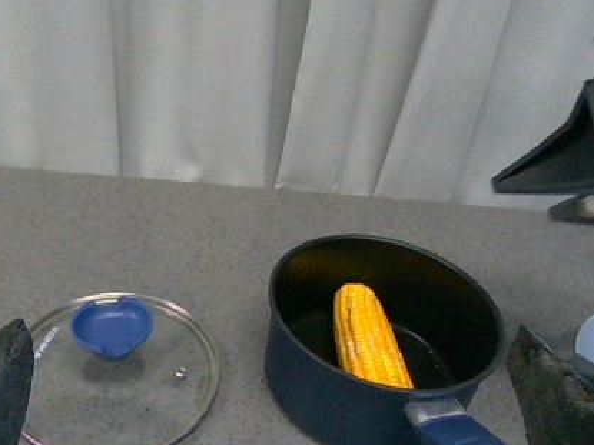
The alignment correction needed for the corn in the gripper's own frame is 10.3 cm to the right and 21.2 cm down.
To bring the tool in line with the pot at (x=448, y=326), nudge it right.
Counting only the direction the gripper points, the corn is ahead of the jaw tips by 24.9 cm.
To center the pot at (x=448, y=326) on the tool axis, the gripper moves 18.4 cm to the right and 23.2 cm down.
